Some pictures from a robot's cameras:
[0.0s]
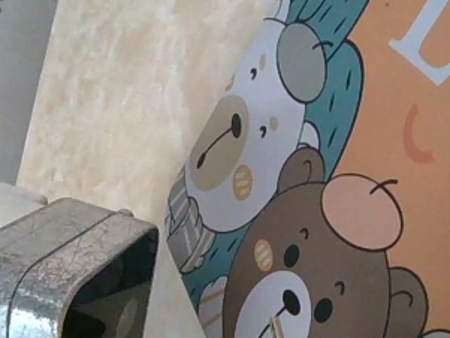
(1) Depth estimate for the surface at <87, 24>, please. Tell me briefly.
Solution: Approximately 0.523 metres.
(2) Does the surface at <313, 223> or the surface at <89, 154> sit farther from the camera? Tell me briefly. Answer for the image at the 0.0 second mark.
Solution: It would be the surface at <89, 154>.
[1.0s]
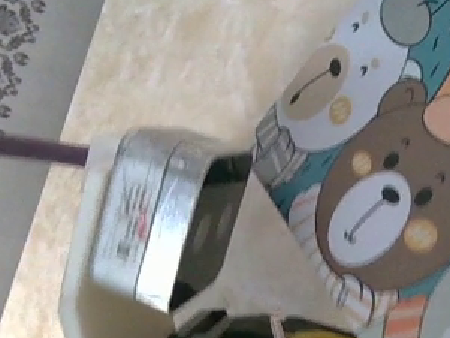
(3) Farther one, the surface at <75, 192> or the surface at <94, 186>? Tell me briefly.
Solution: It would be the surface at <75, 192>.
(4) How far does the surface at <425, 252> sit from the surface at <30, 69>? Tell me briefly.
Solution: Roughly 0.626 metres in a straight line.
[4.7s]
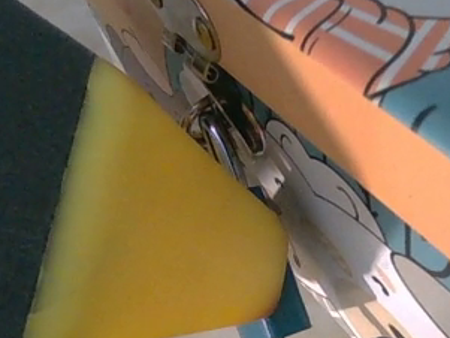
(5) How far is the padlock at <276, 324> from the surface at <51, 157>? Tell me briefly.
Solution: roughly 0.045 metres
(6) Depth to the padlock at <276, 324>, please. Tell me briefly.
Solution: Depth: 0.092 metres.
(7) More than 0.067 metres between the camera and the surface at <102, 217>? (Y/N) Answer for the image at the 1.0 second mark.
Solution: Y
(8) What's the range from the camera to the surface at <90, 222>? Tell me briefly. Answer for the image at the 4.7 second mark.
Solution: 0.067 metres, roughly.
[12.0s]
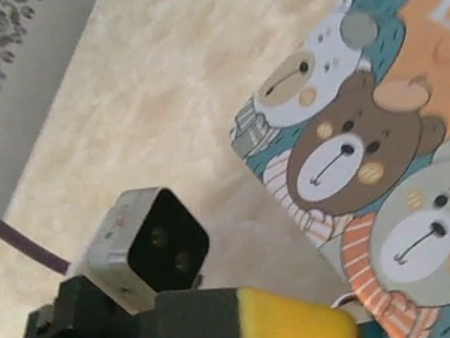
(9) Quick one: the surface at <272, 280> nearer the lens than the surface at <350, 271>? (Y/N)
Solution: N
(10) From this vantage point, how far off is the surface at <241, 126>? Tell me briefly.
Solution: Its depth is about 0.244 metres.
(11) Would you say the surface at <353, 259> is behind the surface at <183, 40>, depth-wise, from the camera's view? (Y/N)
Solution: N
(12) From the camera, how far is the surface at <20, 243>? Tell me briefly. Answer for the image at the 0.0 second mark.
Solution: Roughly 0.112 metres.
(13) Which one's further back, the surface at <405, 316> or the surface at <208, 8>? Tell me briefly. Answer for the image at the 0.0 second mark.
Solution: The surface at <208, 8> is deeper.
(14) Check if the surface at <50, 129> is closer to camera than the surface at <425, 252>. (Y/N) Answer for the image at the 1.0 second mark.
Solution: N
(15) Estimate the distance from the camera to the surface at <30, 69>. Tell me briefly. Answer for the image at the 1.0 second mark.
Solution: Depth: 0.694 metres.
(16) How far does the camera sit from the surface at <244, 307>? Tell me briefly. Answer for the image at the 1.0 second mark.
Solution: About 0.309 metres.
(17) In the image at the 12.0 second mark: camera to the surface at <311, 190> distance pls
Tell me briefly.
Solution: Looks like 0.201 metres.
